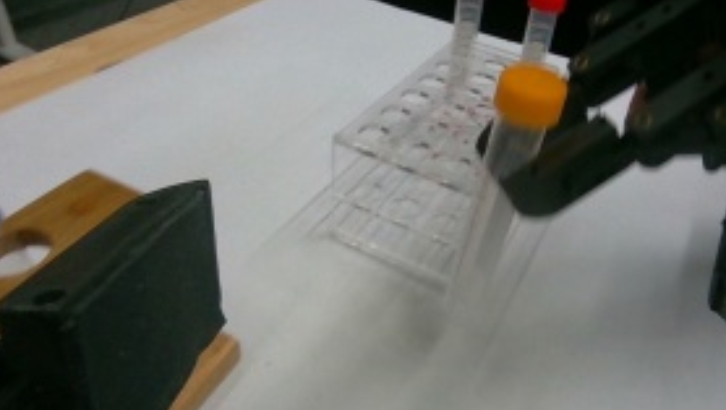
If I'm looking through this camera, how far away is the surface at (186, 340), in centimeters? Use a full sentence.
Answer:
Seen from the camera, the surface at (186, 340) lies at a depth of 8.8 centimeters.
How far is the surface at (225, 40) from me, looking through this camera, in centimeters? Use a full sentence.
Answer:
In camera coordinates, the surface at (225, 40) has a depth of 52.4 centimeters.
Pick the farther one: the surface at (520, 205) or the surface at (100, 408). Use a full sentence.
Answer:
Checking the surface at (520, 205) against the surface at (100, 408), the farther from the camera turns out to be the surface at (520, 205).
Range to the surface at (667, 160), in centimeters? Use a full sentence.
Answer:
From the lens, the surface at (667, 160) is about 17.0 centimeters away.
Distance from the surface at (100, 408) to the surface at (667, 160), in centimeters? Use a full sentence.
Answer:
The direct distance between the surface at (667, 160) and the surface at (100, 408) works out to 16.6 centimeters.
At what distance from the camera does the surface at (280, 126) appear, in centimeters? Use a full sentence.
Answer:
The surface at (280, 126) sits 42.5 centimeters from the camera.
